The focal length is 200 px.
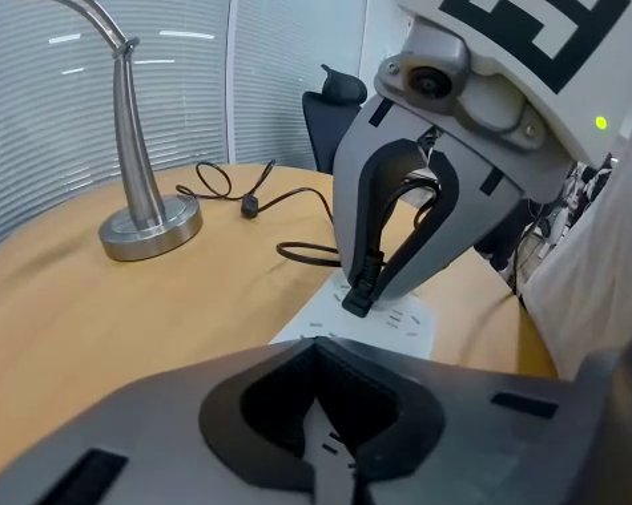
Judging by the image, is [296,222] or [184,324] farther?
[296,222]

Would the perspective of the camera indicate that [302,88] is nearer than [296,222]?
No

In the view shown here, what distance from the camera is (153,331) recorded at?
125 mm

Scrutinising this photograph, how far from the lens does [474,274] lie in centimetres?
22.6

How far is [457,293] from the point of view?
19.6cm

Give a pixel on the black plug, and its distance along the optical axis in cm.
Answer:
(363, 277), 12.1 cm

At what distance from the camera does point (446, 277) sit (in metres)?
0.22

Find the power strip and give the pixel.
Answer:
(410,327)

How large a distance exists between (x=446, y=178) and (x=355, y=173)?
4.8cm

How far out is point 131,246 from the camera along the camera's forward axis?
178mm

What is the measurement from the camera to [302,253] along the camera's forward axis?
0.23 meters

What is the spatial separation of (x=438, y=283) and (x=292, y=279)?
0.16 meters

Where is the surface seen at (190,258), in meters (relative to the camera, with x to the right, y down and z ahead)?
(-0.137, 0.008, 0.199)

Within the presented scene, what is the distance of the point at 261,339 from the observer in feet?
0.44

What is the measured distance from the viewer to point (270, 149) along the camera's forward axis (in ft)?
3.03

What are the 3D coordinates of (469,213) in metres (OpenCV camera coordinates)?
(0.070, -0.017, 0.078)

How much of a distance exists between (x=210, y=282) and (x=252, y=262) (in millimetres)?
47

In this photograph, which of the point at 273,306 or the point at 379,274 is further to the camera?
the point at 273,306

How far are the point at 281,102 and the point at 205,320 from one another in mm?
1048
